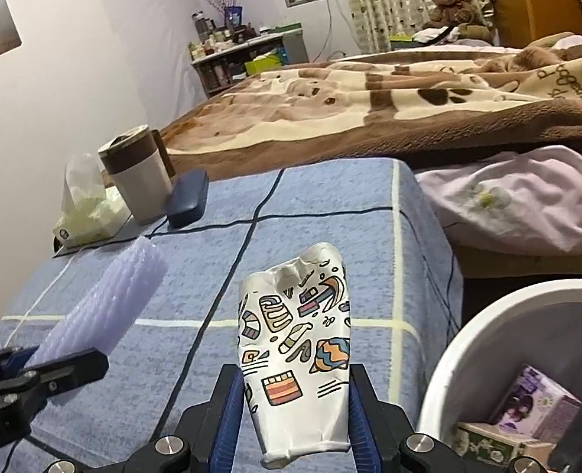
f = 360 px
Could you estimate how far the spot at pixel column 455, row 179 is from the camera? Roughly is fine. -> Somewhere near 53 centimetres.
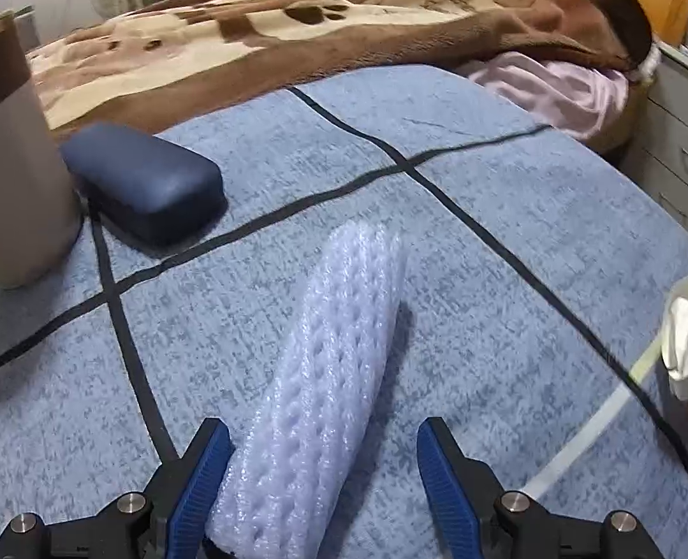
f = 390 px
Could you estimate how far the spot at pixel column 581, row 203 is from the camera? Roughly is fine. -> Somewhere near 20 centimetres.
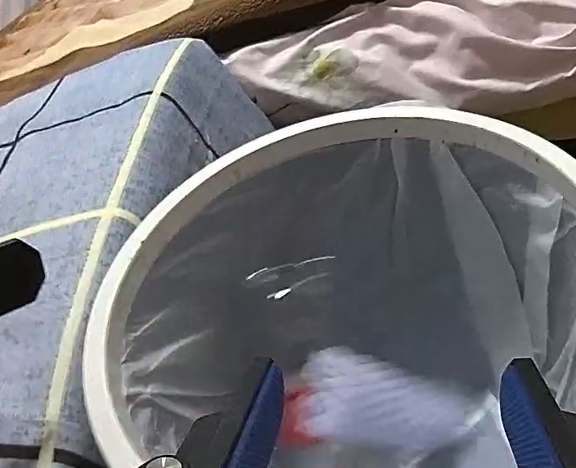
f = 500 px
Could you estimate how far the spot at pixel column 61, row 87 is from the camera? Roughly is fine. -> Somewhere near 51 centimetres.
